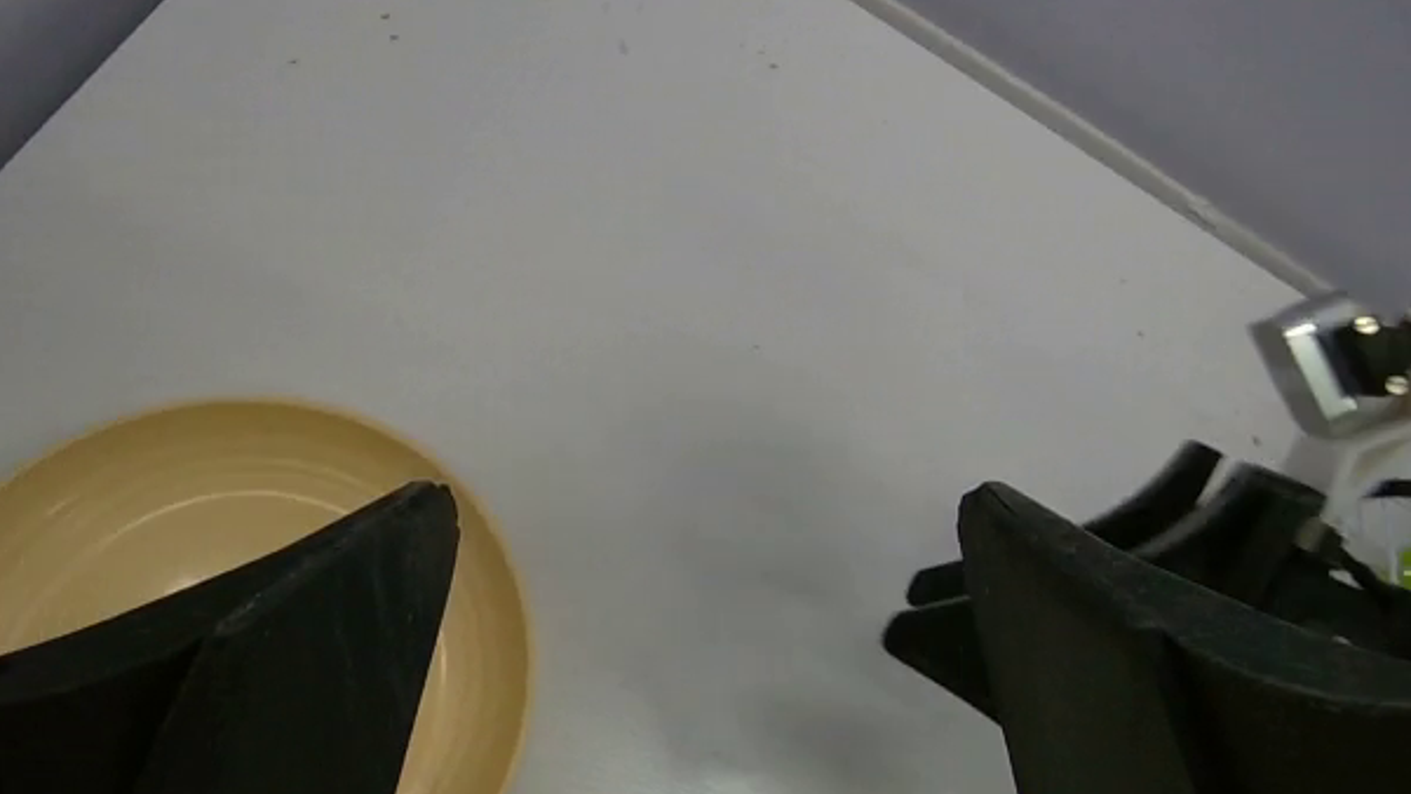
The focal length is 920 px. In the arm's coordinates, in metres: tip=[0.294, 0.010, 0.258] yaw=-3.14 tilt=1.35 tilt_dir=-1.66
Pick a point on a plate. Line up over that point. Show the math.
Plate: at (177, 494)
Going straight down, the gripper lands at: (481, 685)
Gap right in the image ~ -0.116 m
Gap up in the image ~ 0.060 m
Image right, in the arm's axes = (cos(yaw), sin(yaw)) = (cos(-3.14), sin(-3.14)) = (-1.000, -0.002)
Image up, in the arm's axes = (-sin(yaw), cos(yaw)) = (0.002, -1.000)
Move = gap right * image right + gap up * image up = -0.116 * (-1.000, -0.002) + 0.060 * (0.002, -1.000) = (0.116, -0.060) m
New position = tip + move = (0.294, 0.010) + (0.116, -0.060) = (0.410, -0.050) m
Length of the move = sqrt(0.116**2 + (-0.060)**2) = 0.131 m
Lined up already (within 0.02 m)? 0.131 >= 0.02, so no
